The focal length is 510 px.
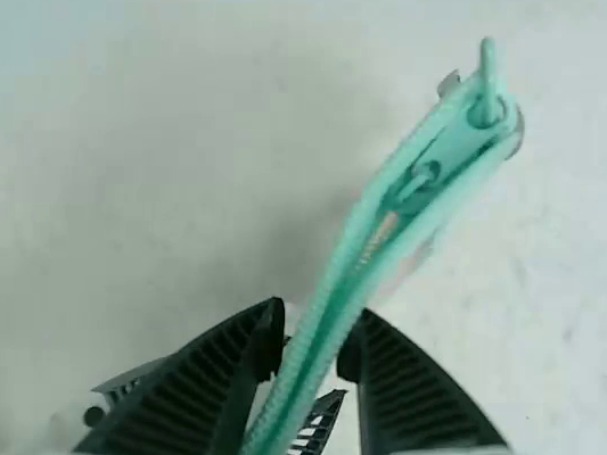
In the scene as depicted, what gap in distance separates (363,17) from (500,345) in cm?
22.5

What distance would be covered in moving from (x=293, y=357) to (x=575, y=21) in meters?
0.311

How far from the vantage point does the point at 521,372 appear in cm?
29.5

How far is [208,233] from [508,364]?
7.81 inches

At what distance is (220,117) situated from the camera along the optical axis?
1.119 feet

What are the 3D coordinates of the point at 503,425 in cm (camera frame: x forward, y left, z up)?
(29.2, -11.6, -11.5)

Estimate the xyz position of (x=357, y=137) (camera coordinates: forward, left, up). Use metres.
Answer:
(0.327, -0.034, 0.058)

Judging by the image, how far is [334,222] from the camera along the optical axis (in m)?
0.319

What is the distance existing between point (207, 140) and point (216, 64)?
5.3 cm

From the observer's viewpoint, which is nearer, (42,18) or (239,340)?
(239,340)

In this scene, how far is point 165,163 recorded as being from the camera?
34.0 cm

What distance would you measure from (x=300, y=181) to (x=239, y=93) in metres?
0.073

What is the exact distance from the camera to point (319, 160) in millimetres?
328

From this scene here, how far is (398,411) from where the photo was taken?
0.093 m

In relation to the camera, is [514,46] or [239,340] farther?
[514,46]

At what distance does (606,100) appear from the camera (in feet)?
1.025

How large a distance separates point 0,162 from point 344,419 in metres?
0.283

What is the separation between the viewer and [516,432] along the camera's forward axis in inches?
11.45

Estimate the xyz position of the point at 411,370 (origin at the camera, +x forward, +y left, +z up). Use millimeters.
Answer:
(105, -22, -30)

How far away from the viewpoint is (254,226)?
32.6 cm

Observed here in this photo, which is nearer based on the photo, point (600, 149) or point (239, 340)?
point (239, 340)
